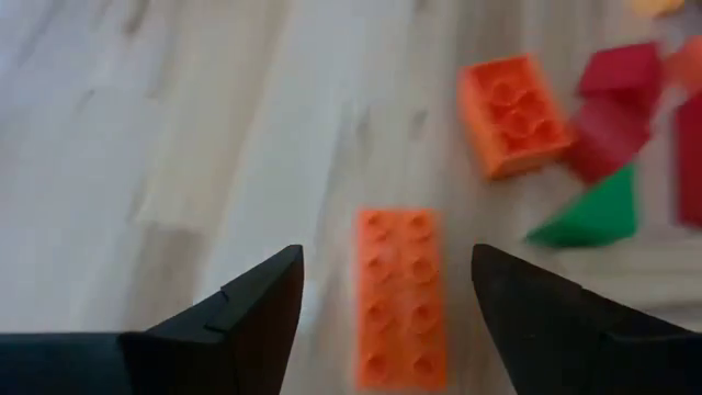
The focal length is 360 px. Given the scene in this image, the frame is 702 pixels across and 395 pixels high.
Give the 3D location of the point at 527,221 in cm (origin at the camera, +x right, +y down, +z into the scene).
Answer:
(7.6, 0.9, 15.6)

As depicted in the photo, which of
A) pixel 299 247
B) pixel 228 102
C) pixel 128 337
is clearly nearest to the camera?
pixel 128 337

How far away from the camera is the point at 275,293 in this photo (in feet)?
0.264

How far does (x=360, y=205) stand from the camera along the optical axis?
0.518 feet

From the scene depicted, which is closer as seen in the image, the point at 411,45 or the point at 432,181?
the point at 432,181

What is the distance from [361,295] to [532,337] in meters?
0.061

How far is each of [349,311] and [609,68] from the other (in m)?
0.168

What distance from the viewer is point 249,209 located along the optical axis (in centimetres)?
15.7

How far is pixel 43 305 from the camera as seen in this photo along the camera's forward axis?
0.143m

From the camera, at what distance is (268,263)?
90 mm

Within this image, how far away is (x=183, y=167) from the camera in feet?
0.536

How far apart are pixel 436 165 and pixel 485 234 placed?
0.124 ft

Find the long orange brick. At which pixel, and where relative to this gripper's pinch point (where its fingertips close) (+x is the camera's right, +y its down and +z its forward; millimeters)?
(400, 290), offset (7, 13, 17)

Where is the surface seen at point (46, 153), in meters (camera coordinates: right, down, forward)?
(-0.145, -0.022, 0.165)

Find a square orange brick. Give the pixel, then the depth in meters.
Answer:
(514, 113), 0.150 meters

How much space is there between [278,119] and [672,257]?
0.576 feet

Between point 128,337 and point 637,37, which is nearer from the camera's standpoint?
point 128,337

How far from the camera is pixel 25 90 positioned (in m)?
0.177

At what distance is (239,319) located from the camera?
2.48 inches
